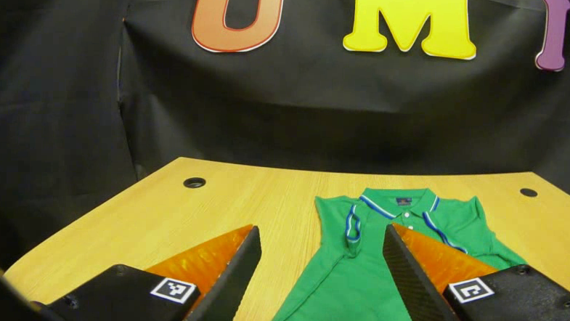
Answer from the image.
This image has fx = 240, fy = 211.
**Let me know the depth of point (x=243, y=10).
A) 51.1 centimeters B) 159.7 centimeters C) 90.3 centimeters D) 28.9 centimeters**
A) 51.1 centimeters

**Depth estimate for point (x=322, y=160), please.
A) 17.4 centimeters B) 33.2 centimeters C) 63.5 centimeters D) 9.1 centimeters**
C) 63.5 centimeters

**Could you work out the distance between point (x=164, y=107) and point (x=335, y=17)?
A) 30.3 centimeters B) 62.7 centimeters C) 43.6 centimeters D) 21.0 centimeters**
B) 62.7 centimeters

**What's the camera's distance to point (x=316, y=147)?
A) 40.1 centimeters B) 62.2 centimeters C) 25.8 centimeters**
B) 62.2 centimeters

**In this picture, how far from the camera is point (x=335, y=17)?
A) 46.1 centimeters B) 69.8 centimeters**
A) 46.1 centimeters

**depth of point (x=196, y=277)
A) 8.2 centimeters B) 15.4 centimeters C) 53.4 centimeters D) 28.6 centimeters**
A) 8.2 centimeters

